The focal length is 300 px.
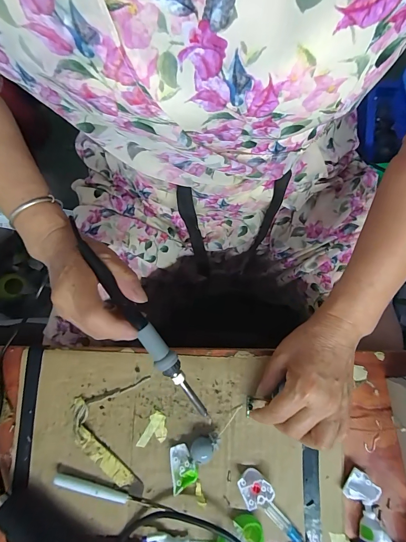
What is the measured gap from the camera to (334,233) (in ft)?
1.347

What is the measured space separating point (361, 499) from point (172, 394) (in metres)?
0.226

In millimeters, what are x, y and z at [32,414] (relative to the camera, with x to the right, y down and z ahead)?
(-192, 162, 341)

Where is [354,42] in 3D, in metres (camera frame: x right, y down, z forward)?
(0.075, -0.113, 0.149)

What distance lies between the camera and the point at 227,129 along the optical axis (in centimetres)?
20.3

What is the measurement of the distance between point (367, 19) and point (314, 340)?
0.240 metres

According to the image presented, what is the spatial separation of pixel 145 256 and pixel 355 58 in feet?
1.149

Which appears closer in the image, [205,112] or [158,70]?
[158,70]

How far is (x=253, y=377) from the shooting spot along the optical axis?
346mm

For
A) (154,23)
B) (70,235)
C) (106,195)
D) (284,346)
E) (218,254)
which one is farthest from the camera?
(218,254)

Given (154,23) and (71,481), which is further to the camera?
(71,481)

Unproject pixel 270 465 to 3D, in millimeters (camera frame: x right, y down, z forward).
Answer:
(73, 213, 332)

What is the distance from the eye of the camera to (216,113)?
18.4cm

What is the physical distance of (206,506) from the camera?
0.325m

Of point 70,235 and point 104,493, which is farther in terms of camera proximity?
point 104,493

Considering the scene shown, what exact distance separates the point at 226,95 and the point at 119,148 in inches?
5.13

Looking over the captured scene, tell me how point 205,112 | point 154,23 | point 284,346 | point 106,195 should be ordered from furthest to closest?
1. point 106,195
2. point 284,346
3. point 205,112
4. point 154,23

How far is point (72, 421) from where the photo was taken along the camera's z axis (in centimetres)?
33.9

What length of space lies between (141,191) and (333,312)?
0.275m

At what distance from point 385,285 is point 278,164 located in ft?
0.505

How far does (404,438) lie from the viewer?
1.065 ft

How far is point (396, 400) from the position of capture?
32.9 centimetres

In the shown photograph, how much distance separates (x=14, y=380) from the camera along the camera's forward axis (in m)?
0.347
